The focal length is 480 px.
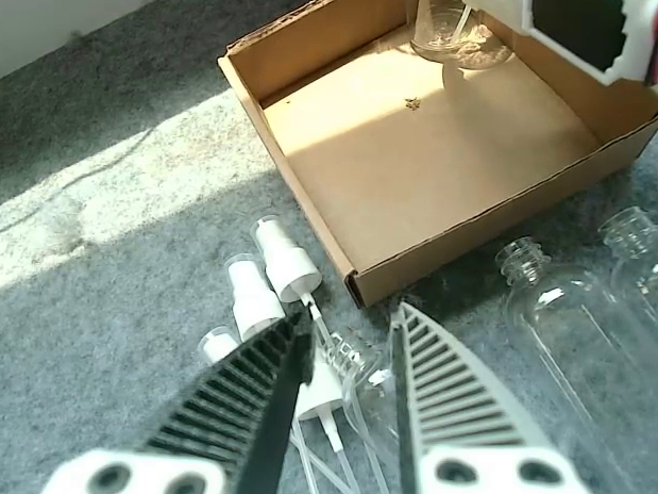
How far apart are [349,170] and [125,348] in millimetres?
148

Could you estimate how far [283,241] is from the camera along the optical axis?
233mm

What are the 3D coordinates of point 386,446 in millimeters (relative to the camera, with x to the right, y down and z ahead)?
(24, 83, 200)

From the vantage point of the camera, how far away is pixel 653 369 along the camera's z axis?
0.630 ft

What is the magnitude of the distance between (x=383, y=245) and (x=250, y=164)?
0.10m

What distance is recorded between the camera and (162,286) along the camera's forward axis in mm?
255

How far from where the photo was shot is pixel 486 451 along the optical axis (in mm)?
83

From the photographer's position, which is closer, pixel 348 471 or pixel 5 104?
pixel 348 471

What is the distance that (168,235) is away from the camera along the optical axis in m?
0.27

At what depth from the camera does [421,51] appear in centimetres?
28.3

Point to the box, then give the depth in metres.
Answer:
[410,154], 0.256 metres

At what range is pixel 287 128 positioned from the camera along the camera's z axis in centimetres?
28.0

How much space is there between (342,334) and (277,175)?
0.344 feet

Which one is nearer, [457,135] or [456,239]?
[456,239]

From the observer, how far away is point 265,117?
0.29 m

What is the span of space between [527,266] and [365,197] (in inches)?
3.48

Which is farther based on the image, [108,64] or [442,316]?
[108,64]

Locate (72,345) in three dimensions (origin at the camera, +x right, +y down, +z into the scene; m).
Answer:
(-0.135, 0.052, 0.252)
